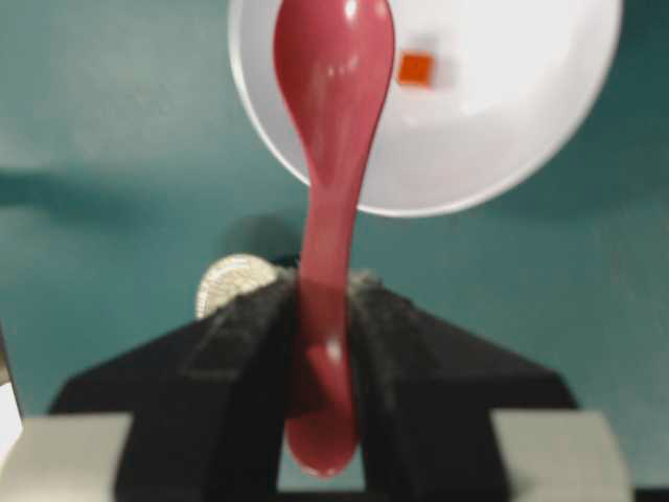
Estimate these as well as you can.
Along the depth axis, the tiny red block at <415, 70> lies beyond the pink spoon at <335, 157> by 14.2cm.
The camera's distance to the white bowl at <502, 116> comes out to 28.7cm.
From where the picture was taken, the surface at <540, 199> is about 31.2cm away.
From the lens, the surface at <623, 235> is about 30.1cm away.
